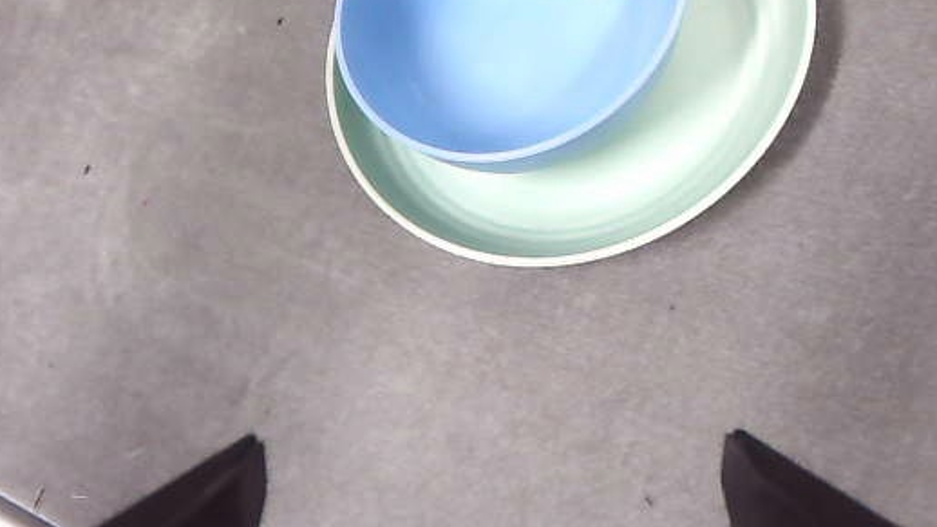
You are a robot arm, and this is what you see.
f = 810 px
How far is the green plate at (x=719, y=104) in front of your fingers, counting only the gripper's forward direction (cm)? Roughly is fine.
23 centimeters
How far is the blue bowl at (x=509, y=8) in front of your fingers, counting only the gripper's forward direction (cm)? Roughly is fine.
29 centimeters
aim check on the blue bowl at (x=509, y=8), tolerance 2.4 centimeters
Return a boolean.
false
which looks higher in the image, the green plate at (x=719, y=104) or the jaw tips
the green plate at (x=719, y=104)
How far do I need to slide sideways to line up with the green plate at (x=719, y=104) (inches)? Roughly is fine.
4 inches to the right
